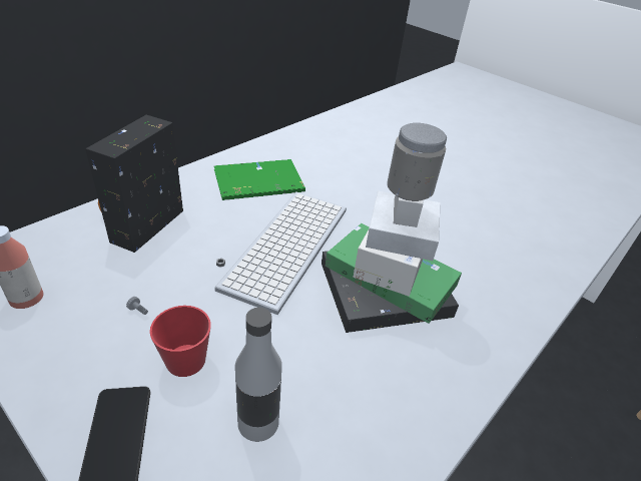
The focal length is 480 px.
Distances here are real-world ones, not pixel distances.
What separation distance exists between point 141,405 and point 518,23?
1815 mm

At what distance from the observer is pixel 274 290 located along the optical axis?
890mm

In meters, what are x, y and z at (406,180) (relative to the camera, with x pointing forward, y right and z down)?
(0.740, 0.132, -0.092)

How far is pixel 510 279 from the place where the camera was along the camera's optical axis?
99.0 centimetres

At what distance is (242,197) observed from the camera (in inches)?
44.43

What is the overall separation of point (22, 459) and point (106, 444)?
0.966 meters

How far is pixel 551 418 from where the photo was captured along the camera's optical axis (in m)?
1.605

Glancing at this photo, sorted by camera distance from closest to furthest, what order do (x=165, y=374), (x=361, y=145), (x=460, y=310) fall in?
(x=165, y=374)
(x=460, y=310)
(x=361, y=145)

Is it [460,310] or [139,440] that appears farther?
[460,310]

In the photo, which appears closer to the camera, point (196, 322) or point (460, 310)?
point (196, 322)

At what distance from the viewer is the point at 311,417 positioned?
71.4 centimetres

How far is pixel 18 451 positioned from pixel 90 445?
0.975 metres

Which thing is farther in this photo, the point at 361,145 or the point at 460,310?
the point at 361,145

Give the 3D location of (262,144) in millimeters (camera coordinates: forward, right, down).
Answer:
(1333, -160, -266)

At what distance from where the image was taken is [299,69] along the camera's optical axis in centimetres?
178.0

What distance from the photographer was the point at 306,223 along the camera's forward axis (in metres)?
1.047

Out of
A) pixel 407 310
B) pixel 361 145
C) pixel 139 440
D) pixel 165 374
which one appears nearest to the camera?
pixel 139 440

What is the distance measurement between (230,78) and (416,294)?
1.065 metres

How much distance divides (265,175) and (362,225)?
0.340 meters

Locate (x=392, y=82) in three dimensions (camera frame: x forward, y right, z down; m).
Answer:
(2.282, 0.341, -0.751)

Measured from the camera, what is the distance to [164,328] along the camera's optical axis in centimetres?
75.0

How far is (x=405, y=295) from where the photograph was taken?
0.829 metres

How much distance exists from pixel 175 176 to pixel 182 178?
173mm
